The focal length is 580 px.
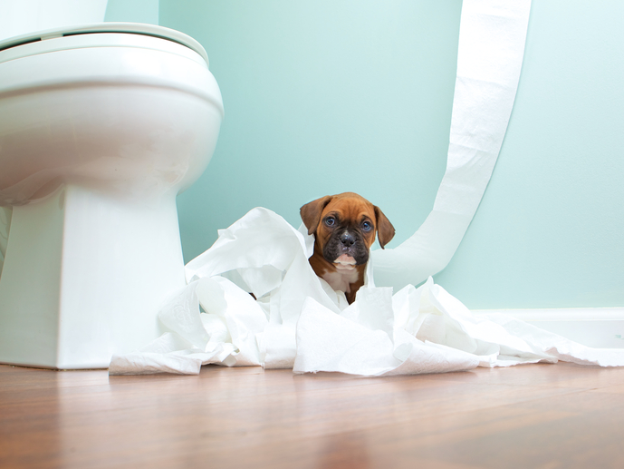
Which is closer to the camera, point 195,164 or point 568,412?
point 568,412

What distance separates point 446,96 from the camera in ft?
4.35

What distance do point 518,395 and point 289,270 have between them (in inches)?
25.1

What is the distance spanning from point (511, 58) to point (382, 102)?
0.35 meters

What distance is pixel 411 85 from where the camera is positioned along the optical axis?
4.60ft

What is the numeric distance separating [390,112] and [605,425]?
1.09 m

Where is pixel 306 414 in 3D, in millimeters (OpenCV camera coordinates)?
(-4, 159, 519)

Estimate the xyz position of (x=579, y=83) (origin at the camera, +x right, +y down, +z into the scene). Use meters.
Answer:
(0.55, -0.31, 1.14)

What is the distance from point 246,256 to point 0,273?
22.1 inches

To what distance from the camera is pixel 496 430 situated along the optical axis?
1.42ft

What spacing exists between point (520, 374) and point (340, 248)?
1.64 feet

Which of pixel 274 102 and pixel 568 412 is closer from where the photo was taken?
pixel 568 412

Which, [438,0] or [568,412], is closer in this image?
[568,412]

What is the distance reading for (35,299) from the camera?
3.55 feet

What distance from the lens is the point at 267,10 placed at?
1.77m

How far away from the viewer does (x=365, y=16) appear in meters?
1.51

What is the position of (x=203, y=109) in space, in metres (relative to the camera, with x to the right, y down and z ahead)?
(-0.20, -0.23, 1.11)

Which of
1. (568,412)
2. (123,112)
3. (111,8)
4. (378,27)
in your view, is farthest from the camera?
(111,8)

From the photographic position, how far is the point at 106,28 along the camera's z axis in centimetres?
105

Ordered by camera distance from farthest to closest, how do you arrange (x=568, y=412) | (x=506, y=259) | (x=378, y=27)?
(x=378, y=27), (x=506, y=259), (x=568, y=412)

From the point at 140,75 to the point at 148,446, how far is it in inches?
29.6

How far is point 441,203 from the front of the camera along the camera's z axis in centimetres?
123

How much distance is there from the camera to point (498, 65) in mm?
1206
